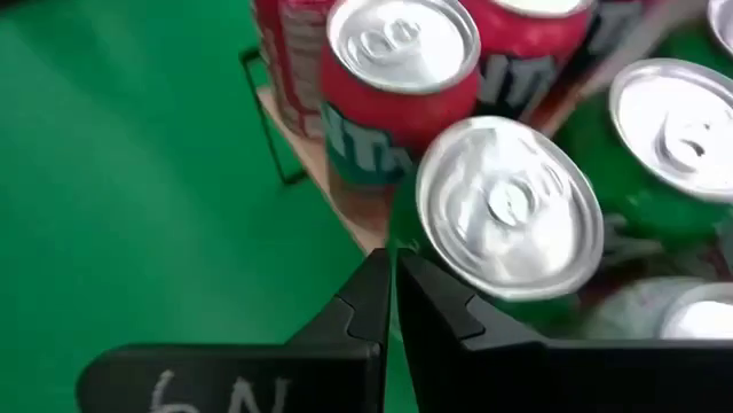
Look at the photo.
Prompt: Is the silver lid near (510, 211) closer to the left or right edge of the photo?
Response: right

Prompt: Rotate the picture 90 degrees anticlockwise: which edge, bottom or top, is the silver lid now closer to?
Response: top

